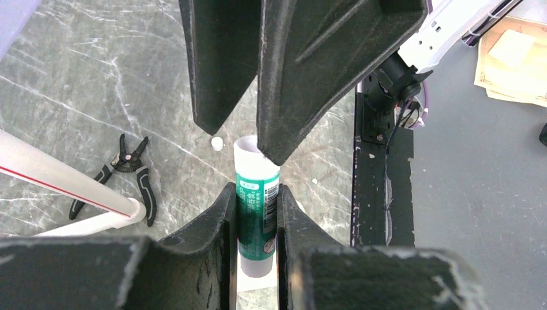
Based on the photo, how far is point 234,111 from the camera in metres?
0.56

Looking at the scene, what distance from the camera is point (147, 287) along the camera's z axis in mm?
32

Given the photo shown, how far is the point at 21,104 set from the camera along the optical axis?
50.6cm

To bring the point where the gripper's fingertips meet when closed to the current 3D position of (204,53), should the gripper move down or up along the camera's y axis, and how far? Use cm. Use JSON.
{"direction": "up", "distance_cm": 6.2}

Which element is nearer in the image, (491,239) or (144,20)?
(491,239)

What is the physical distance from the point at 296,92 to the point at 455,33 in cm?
42.6

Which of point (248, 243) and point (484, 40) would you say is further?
point (484, 40)

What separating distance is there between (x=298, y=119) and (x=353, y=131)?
502 millimetres

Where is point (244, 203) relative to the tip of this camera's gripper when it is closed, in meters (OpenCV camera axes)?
(-0.005, 0.001, -0.038)

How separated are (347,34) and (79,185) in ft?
0.92

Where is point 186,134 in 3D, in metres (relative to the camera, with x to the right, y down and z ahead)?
(-0.162, -0.042, 0.525)

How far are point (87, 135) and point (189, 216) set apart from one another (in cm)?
24.1

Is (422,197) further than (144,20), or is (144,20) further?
(144,20)

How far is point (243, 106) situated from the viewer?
22.16 inches

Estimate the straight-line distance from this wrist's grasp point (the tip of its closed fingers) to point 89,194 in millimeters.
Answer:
233

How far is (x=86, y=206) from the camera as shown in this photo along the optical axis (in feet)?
1.50

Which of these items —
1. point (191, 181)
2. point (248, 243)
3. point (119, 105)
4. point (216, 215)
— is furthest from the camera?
point (119, 105)

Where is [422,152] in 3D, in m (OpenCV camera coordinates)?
(0.309, -0.010, 0.574)

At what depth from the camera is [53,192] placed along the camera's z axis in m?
0.46

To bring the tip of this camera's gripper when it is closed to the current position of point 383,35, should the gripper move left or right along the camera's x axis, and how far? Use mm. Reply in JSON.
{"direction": "right", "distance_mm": 48}

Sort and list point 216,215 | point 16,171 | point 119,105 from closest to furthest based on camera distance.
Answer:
point 216,215 → point 16,171 → point 119,105

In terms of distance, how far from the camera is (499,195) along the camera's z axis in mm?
562

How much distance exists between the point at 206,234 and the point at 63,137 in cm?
54.7

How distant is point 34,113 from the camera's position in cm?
50.3

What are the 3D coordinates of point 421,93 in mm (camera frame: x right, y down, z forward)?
(338, -144, 628)

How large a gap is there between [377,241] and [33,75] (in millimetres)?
716

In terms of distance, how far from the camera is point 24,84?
52.0 centimetres
